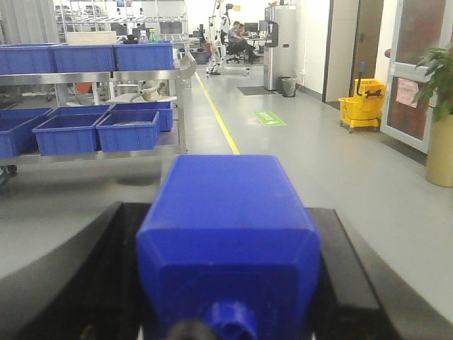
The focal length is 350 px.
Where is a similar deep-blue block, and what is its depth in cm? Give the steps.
Location: (231, 234)
Edges: (137, 247), (320, 247)
Apparent span = 320 - 137 = 183 px
Actual span ≈ 4.2 cm
Depth = focal length · actual span / apparent span = 350 · 4.2 / 183 = 8.0 cm
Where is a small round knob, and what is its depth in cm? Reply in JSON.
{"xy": [232, 320], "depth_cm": 7.4}
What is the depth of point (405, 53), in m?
3.03
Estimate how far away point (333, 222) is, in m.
0.10
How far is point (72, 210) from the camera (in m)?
2.18
